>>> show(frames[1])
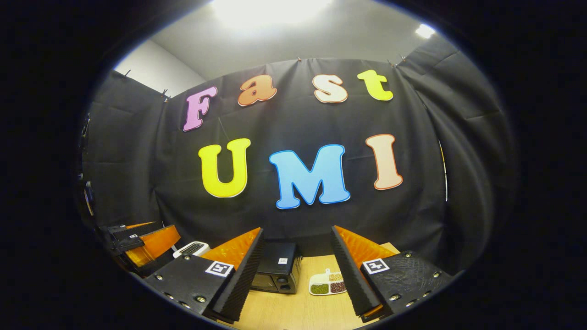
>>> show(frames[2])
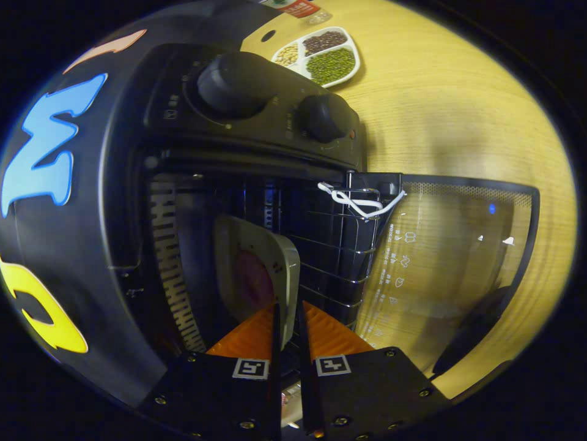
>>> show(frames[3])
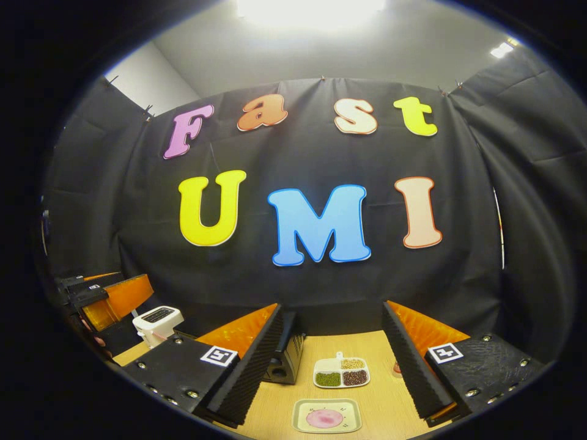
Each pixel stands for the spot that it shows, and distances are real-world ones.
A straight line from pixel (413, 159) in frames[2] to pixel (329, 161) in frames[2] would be 8.1cm long.
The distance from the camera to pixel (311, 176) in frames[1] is 65.4cm.
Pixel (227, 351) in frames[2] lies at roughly 6.9cm from the camera.
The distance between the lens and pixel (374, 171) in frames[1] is 64.3cm.
